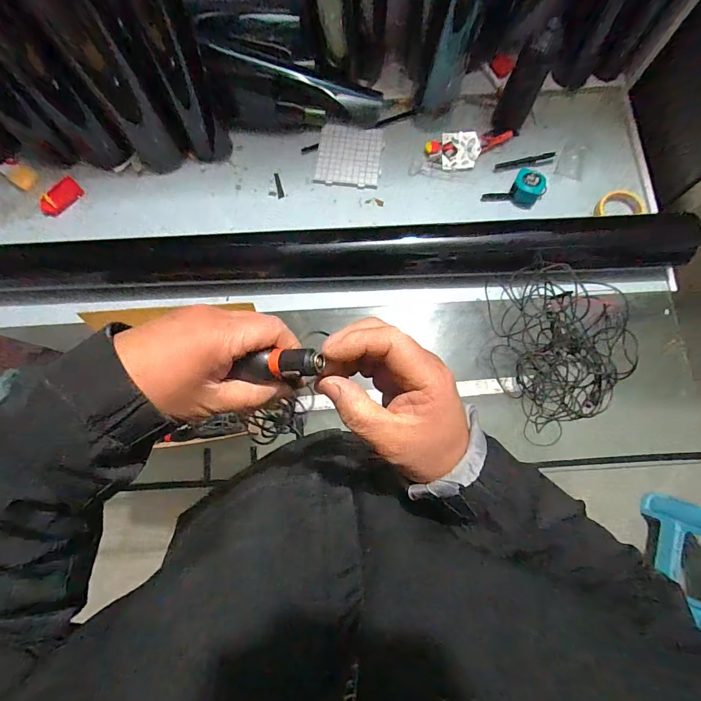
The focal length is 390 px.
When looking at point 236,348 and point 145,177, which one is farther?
point 145,177

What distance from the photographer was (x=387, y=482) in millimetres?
329

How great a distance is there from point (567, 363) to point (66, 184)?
1158 millimetres

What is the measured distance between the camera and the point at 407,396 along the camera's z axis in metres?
0.258

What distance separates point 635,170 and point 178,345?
105.7cm

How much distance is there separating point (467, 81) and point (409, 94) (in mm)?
160

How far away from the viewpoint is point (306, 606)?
0.221 meters

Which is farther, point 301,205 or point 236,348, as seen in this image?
point 301,205

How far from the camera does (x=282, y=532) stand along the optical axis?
0.936 feet

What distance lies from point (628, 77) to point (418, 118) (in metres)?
0.480

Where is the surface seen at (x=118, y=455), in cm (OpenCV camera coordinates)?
(-14.8, 6.7, 24.5)

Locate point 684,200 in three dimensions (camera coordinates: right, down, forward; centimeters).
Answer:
(70.6, -31.7, 81.4)

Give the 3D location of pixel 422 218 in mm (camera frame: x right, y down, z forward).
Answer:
(160, -293, 852)

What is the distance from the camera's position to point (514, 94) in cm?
82.9

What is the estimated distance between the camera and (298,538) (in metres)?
0.277

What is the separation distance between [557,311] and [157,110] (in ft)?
2.964

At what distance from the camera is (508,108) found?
84.7 centimetres

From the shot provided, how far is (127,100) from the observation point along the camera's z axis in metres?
0.789

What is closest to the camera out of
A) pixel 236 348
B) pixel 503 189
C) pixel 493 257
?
pixel 236 348

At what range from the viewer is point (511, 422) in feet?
2.480

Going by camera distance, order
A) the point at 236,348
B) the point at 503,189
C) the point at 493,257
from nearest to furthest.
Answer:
the point at 236,348 → the point at 493,257 → the point at 503,189

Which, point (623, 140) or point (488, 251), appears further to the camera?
point (623, 140)

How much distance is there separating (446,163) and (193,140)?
22.18 inches
